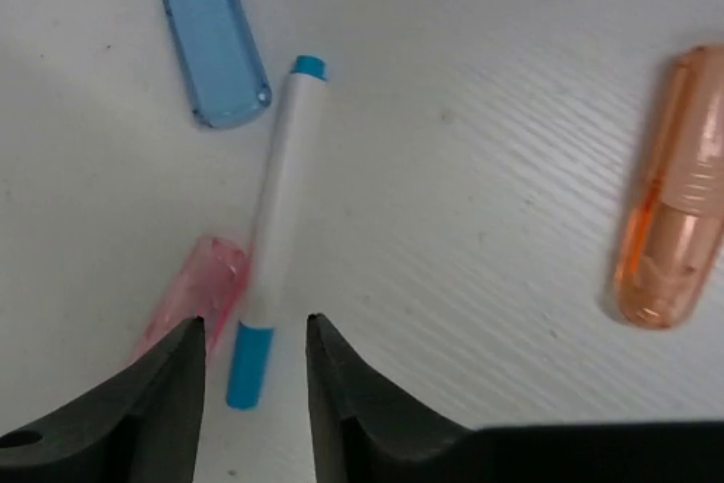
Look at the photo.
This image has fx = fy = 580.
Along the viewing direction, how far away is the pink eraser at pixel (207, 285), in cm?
About 20.0 centimeters.
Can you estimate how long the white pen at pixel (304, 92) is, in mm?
About 124 millimeters.
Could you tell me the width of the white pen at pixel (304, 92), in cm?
About 1.4 centimeters.
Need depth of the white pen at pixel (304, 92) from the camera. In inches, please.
About 7.6 inches.
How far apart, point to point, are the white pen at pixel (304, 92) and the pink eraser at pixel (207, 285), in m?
About 0.074 meters.
